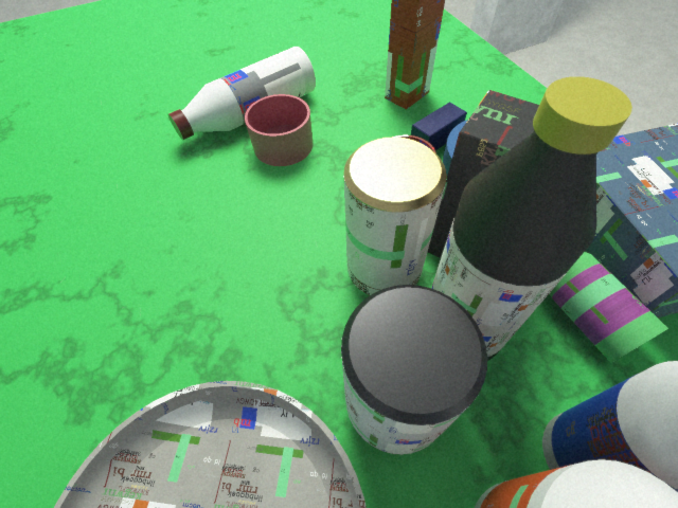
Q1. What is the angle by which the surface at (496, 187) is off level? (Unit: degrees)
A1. around 65 deg

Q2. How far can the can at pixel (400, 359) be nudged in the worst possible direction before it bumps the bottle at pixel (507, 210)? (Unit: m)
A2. around 0.012 meters

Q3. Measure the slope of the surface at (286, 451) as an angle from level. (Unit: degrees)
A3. around 0 deg

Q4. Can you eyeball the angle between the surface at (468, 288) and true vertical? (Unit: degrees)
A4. around 0 deg

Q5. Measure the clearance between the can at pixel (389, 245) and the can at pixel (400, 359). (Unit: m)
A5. around 0.044 meters

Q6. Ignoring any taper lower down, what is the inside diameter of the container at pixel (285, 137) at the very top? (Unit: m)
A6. around 0.063 meters

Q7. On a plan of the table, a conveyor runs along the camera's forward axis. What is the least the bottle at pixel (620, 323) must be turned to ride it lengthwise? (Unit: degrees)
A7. around 23 deg

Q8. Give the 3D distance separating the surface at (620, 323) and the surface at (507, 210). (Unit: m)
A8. around 0.169 meters

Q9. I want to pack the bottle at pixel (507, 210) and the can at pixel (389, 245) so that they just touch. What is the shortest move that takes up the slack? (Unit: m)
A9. around 0.017 meters

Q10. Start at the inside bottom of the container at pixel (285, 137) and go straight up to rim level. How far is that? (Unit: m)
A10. around 0.038 meters

